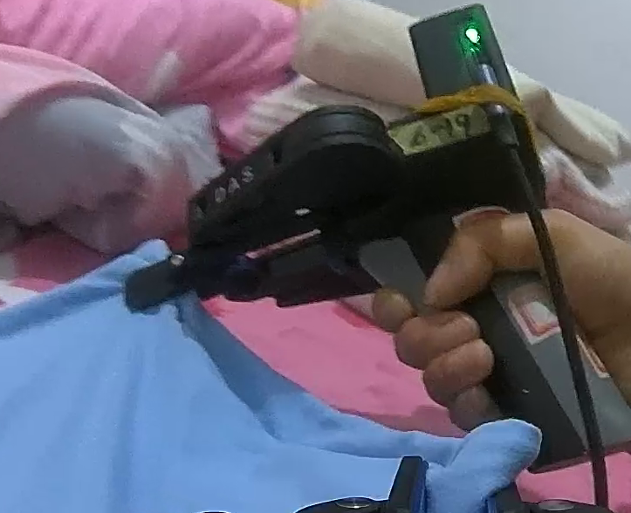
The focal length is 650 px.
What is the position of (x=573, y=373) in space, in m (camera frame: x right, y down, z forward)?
(0.082, 0.037, 0.194)

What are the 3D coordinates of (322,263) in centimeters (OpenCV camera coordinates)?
(0.3, 0.3, 28.6)

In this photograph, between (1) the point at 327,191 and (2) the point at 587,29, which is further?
(2) the point at 587,29

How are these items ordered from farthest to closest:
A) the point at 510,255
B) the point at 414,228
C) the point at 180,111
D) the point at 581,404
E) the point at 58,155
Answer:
the point at 180,111 → the point at 58,155 → the point at 414,228 → the point at 510,255 → the point at 581,404

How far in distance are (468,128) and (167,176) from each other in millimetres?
297

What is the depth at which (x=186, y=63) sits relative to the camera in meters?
0.63

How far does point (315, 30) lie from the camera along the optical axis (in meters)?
0.52

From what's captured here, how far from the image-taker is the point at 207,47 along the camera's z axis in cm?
64.2

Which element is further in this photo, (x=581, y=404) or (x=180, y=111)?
(x=180, y=111)

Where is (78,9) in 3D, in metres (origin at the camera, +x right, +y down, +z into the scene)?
(-0.222, -0.222, 0.536)

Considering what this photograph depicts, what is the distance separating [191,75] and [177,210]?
19.9cm

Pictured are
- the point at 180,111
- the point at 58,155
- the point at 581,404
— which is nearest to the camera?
the point at 581,404

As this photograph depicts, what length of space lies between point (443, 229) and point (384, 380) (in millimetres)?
181

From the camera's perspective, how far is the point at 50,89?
407 millimetres

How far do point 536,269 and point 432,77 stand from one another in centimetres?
8.1

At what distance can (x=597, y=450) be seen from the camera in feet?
0.60

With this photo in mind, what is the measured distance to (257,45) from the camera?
696mm

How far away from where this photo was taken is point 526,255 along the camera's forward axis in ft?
0.70

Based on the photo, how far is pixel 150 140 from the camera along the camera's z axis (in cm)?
44.9

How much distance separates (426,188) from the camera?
233mm

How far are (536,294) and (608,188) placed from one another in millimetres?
317

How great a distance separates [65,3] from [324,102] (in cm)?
25.7

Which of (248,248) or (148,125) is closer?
(248,248)
